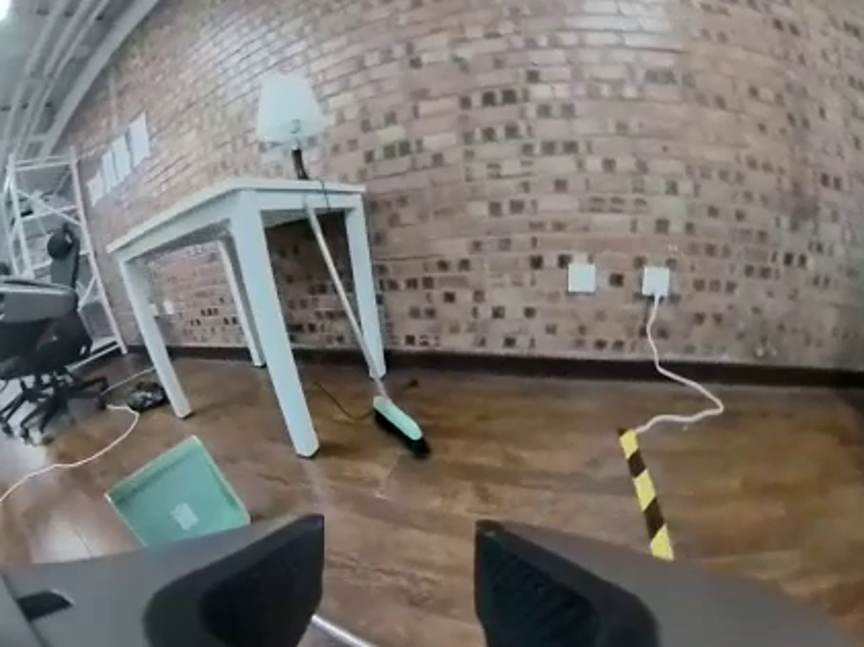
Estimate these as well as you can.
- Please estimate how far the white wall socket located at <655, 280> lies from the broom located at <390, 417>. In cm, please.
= 92.5
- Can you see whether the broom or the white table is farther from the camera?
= broom
